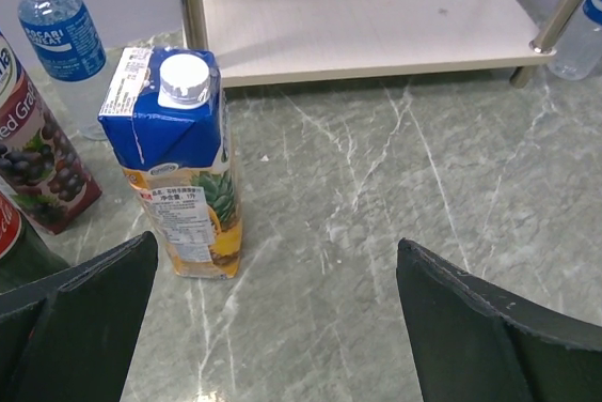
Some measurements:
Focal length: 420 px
Operator: How far are the gripper fingertips from the pineapple carton at (x=163, y=119)? I need it in cm. Return JSON.
Robot: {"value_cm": 13.2}
Operator: How far does the TCP still need to travel forward to reach the level of the Coca-Cola bottle at (x=0, y=253)? I need it in cm. Return JSON.
Robot: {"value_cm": 7.1}
Operator: What direction, left or right, puts the gripper in line with the Coca-Cola bottle at (x=0, y=253)? Return JSON.
Robot: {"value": "left"}
